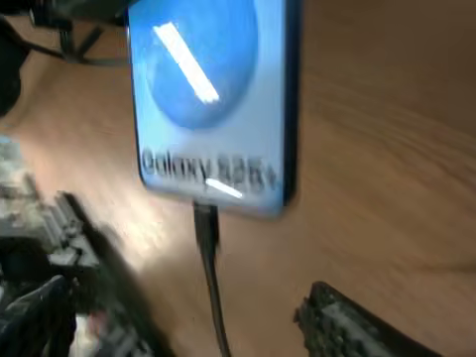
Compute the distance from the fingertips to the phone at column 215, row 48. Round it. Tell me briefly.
Straight-line range from the fingertips to the phone: 3 in.
